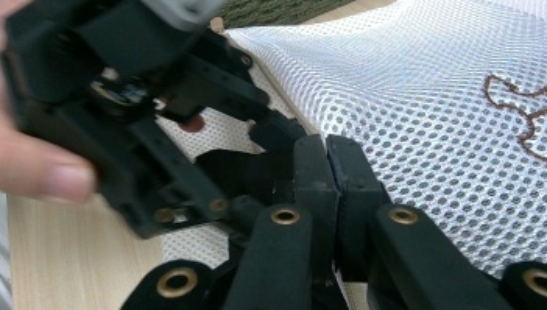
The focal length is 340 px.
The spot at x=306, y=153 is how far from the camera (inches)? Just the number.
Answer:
3.7
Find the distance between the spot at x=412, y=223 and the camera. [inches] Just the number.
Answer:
2.7
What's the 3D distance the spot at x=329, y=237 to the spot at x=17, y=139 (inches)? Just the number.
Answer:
4.4
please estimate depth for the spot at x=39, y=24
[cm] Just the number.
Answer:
10.7
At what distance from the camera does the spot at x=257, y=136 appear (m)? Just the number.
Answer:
0.182
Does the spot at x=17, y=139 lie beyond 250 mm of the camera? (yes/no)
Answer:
No.
